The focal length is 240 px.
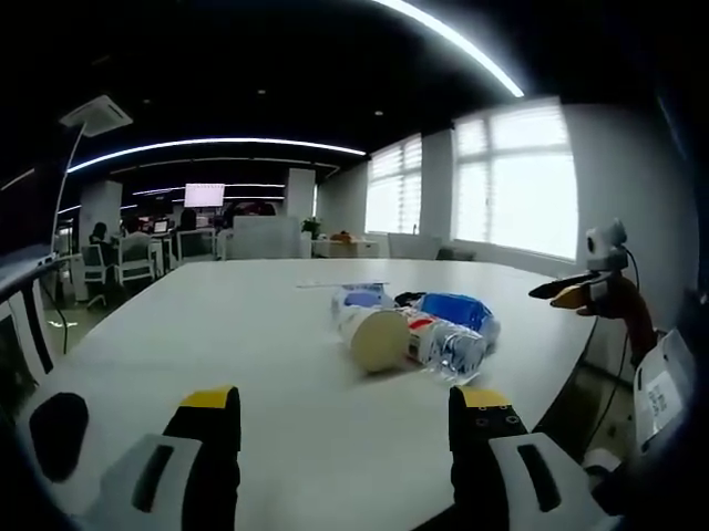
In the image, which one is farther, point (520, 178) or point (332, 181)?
point (332, 181)

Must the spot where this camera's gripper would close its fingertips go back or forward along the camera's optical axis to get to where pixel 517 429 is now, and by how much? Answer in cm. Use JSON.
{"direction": "back", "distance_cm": 7.0}

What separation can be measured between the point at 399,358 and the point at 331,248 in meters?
3.400

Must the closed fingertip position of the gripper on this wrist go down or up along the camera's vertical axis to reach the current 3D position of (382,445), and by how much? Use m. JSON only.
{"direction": "down", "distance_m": 0.081}

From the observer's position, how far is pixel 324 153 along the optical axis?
506.2cm

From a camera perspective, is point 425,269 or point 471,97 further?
point 471,97

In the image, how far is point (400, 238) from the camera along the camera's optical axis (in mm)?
1952

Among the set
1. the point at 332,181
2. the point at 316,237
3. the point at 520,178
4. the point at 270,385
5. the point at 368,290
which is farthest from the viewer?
the point at 332,181

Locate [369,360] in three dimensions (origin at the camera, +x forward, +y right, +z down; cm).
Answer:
(25.3, 2.0, 8.9)

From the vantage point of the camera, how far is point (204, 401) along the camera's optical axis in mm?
77

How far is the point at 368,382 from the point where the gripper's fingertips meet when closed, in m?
0.133

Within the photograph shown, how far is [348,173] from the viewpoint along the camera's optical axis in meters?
5.424

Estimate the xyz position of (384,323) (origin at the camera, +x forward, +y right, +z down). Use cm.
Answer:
(25.5, 3.7, 4.8)

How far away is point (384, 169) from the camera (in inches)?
163.92

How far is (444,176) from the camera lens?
2825mm

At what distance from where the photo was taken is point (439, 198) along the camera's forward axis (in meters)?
2.962

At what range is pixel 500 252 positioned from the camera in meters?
2.161

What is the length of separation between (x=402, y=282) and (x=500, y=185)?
2.314 metres

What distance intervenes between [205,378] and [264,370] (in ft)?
0.238

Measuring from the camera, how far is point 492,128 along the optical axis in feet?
6.656

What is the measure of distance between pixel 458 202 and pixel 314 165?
4365 millimetres

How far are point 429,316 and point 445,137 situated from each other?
11.222 ft

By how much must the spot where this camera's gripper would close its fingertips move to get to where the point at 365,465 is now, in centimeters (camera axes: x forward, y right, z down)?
(0.8, 1.3, 8.4)

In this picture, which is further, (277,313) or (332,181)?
(332,181)

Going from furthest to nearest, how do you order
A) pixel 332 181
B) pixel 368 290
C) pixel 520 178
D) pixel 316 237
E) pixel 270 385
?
pixel 332 181, pixel 316 237, pixel 520 178, pixel 368 290, pixel 270 385

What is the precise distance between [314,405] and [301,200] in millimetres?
6229

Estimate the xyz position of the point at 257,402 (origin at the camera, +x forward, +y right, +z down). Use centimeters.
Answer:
(19.2, -9.0, 11.8)
